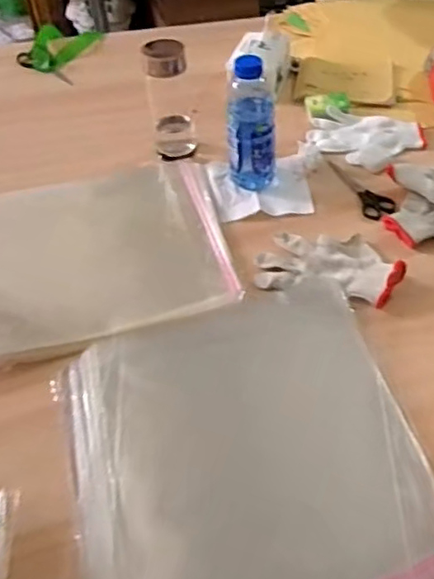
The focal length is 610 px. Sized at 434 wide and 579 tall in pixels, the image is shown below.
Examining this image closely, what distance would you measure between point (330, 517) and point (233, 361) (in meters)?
0.184

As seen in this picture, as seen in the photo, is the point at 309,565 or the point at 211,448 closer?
the point at 309,565

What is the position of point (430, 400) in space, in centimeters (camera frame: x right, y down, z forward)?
(22.7, 11.4, 65.0)

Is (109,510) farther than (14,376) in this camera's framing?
No

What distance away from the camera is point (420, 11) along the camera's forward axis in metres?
1.229

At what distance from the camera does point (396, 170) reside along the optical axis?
857mm

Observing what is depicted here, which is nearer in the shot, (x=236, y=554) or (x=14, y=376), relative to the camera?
(x=236, y=554)

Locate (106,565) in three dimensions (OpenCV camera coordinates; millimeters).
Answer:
(-87, 226, 600)

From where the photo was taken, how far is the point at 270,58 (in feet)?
3.468

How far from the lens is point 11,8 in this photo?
258.6 centimetres

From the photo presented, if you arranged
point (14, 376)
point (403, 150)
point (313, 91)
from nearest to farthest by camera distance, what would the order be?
1. point (14, 376)
2. point (403, 150)
3. point (313, 91)

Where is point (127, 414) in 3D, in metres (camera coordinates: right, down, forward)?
(-0.085, 0.119, 0.679)

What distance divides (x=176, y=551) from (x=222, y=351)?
0.192m

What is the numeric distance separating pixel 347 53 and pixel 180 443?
806mm

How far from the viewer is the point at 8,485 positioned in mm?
642

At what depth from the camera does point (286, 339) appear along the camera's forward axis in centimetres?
71.3

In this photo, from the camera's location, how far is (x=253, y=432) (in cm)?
65.6

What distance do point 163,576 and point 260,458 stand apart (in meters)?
0.124

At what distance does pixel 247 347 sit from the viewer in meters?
0.709

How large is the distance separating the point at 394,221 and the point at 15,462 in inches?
20.60

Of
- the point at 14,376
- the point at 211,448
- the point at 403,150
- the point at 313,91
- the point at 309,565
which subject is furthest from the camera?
the point at 313,91

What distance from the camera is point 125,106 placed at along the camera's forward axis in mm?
1121

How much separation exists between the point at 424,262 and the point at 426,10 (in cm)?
77.6
